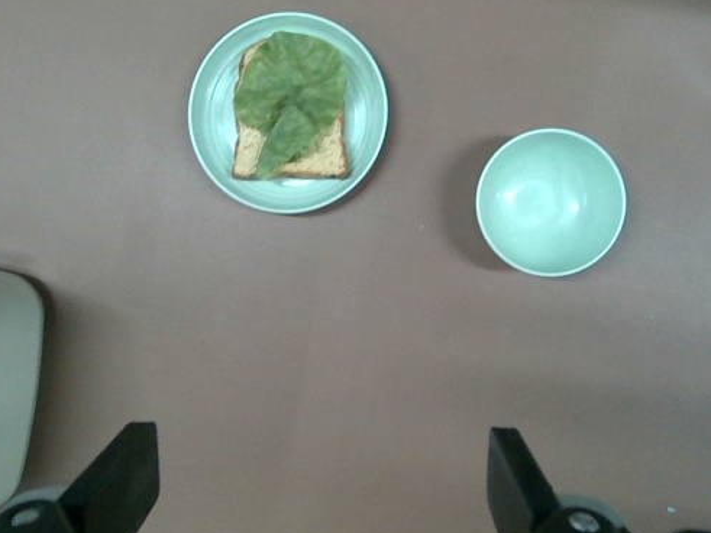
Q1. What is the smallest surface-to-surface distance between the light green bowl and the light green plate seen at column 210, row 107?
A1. 9.9 cm

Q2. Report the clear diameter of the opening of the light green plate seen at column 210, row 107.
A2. 18.9 cm

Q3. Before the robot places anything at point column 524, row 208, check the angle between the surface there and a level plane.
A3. 4 degrees

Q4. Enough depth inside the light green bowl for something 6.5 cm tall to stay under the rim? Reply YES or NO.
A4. NO

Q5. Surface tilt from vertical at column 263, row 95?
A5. 83 degrees

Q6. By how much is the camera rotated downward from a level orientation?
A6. 86 degrees

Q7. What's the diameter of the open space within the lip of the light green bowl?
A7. 12.5 cm

